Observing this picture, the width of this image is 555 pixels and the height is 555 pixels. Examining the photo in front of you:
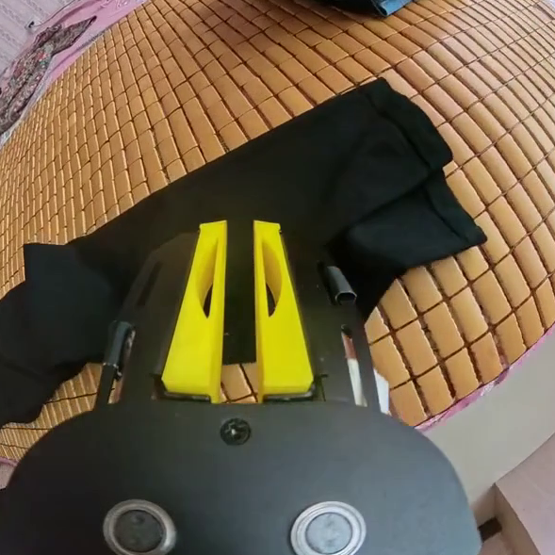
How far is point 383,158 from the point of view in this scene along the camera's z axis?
0.174 metres

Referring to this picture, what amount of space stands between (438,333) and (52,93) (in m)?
0.746

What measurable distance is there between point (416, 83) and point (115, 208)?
1.060 ft

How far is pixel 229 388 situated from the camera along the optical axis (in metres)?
0.197

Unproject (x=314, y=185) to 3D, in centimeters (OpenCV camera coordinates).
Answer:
(2.9, -6.8, 18.8)

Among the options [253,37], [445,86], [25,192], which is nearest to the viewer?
[445,86]

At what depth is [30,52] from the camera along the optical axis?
0.385 metres

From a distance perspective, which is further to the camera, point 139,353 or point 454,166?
point 454,166

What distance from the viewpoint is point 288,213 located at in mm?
193

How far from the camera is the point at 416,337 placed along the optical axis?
169 mm

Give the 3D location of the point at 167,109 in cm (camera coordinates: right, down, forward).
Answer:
(-12.2, -18.5, 23.6)

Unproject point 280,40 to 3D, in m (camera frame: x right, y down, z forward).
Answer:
(0.012, -0.248, 0.206)

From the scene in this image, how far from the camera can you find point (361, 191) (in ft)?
0.578

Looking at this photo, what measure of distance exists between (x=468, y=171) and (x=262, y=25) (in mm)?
273

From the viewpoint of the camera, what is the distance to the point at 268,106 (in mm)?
203

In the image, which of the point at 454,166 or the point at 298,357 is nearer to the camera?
the point at 298,357

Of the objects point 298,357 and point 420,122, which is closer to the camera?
point 298,357

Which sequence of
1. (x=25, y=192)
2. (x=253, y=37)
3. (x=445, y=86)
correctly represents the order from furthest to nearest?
(x=25, y=192) → (x=253, y=37) → (x=445, y=86)

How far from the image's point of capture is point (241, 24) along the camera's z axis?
0.221m

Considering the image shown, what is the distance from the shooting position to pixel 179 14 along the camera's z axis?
0.253 meters

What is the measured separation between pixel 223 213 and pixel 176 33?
31.5 centimetres

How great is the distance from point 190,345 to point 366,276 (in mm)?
137

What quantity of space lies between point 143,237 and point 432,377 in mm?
263
